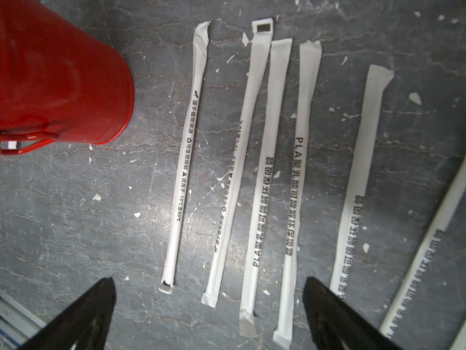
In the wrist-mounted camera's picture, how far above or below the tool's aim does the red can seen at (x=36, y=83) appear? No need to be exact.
82mm up
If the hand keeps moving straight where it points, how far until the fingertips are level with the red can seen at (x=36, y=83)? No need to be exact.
59mm
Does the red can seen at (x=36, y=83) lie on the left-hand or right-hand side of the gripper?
Left
